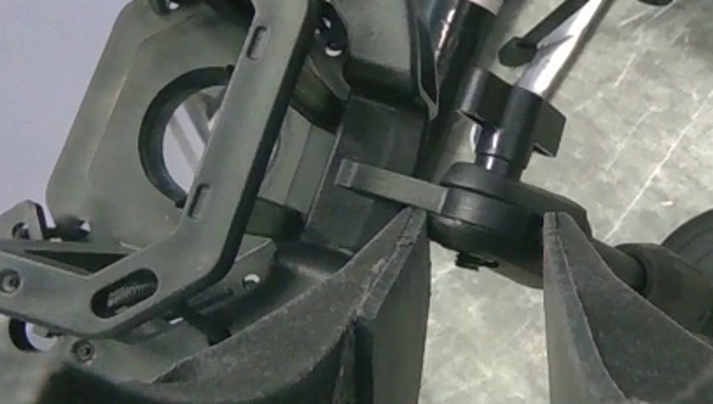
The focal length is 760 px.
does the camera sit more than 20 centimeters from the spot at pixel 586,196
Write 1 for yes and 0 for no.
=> 1
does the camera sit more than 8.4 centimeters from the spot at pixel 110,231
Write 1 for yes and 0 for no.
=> 1
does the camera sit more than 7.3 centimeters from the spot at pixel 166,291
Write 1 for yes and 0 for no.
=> 1
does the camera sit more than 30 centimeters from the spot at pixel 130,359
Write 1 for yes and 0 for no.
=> 0
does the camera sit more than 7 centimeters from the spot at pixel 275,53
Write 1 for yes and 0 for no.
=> 1
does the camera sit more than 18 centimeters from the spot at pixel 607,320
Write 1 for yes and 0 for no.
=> 0
